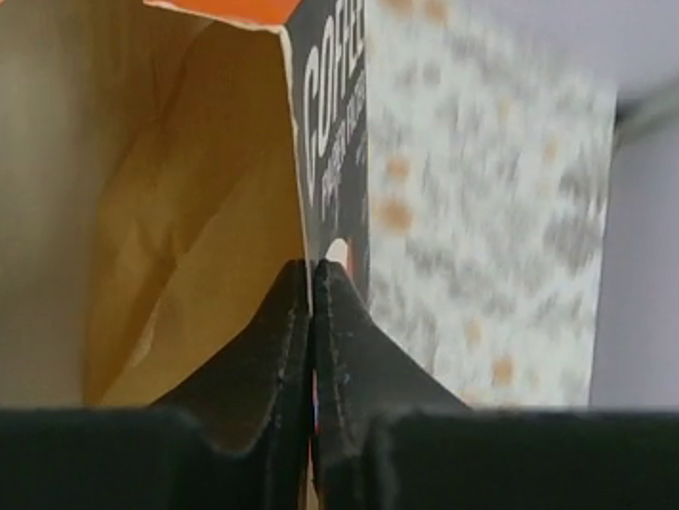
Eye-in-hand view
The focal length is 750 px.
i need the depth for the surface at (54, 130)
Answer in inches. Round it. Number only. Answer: 6
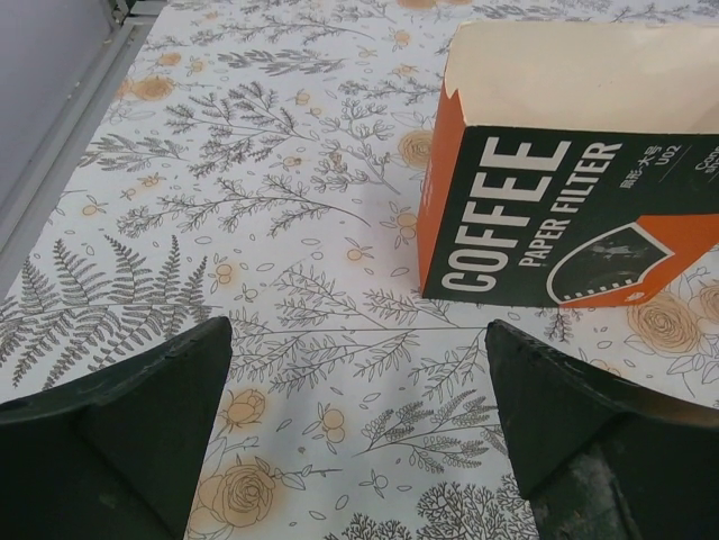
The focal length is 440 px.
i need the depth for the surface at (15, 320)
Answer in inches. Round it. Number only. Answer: 10
